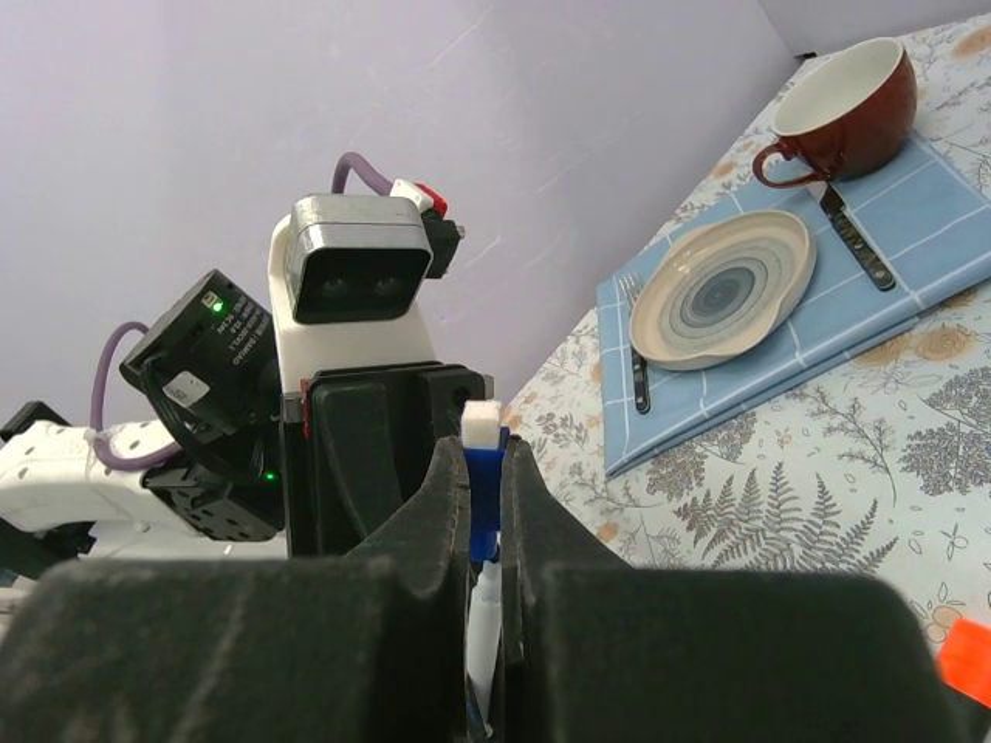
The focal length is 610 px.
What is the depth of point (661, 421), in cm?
52.6
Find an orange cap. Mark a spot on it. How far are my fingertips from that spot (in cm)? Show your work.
Where the fingertips would meet: pixel (490, 456), depth ≈ 14.9 cm
Orange cap: pixel (965, 657), depth ≈ 27.5 cm
Forward = object depth - fingertip depth = 27.5 - 14.9 = 12.6 cm
Right of the fingertips ≈ 21.6 cm
Down from the fingertips ≈ 10.8 cm
Straight-line distance = √(forward² + right² + down²) = √(12.6² + 21.6² + 10.8²) = 27.2 cm
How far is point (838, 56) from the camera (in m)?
0.55
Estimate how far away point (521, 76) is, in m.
0.70
